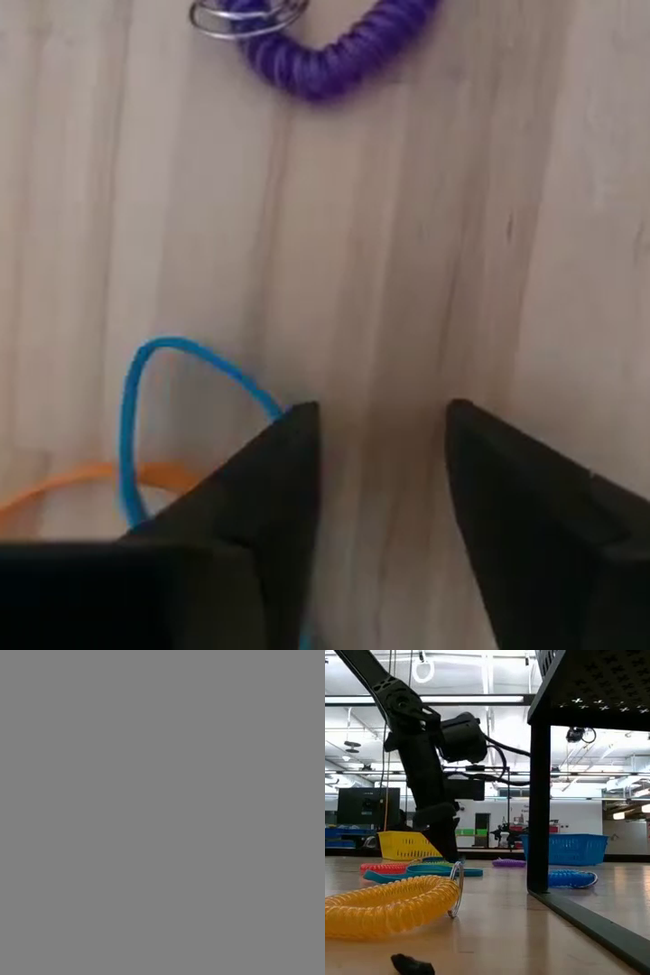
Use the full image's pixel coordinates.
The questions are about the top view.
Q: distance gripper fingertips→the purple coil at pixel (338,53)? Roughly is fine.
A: 3 inches
